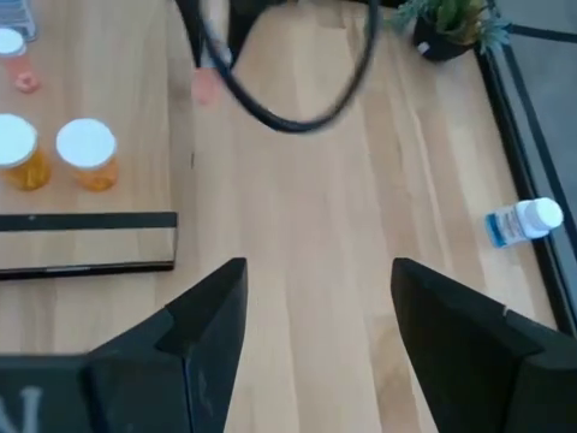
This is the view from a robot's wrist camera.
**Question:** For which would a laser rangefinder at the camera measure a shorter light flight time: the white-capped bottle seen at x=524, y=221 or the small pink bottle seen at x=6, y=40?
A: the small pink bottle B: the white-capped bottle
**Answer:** A

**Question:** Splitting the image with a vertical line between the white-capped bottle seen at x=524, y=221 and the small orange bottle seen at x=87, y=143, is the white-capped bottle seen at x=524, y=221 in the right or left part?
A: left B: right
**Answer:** B

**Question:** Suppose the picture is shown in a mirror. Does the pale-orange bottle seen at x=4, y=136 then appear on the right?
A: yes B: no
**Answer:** A

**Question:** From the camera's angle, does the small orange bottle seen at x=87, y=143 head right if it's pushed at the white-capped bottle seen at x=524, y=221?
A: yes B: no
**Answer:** A

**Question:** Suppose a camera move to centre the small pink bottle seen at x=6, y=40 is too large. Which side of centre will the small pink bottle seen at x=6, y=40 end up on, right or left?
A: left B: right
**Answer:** B

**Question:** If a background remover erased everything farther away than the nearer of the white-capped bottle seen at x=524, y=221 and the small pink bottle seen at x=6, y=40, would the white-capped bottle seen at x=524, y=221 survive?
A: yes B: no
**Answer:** B

